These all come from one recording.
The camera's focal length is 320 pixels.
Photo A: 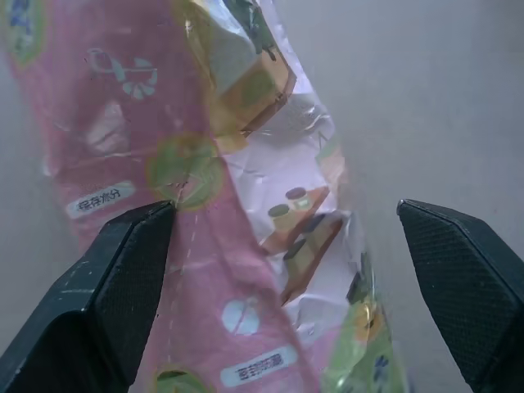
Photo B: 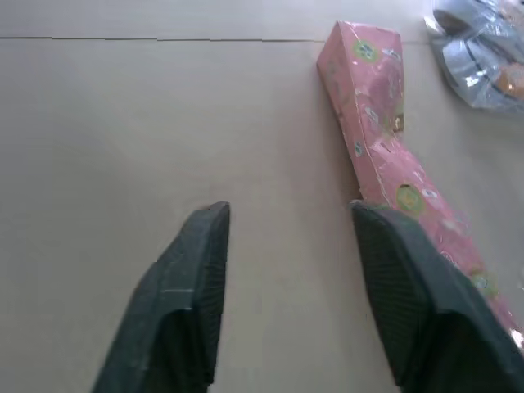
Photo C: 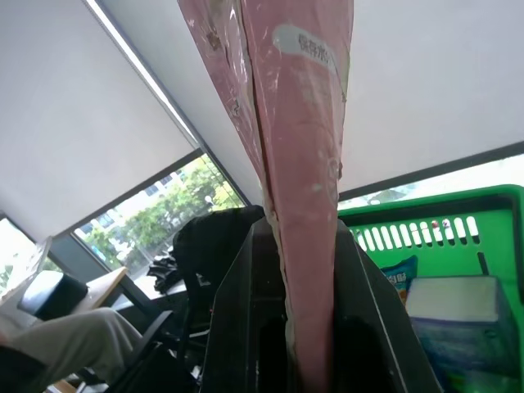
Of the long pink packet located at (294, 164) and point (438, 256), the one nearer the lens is the long pink packet located at (294, 164).
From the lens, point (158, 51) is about 90.6 cm away.
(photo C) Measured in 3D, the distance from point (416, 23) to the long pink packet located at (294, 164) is 65.4 cm.
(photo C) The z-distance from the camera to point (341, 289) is 6.4 cm.
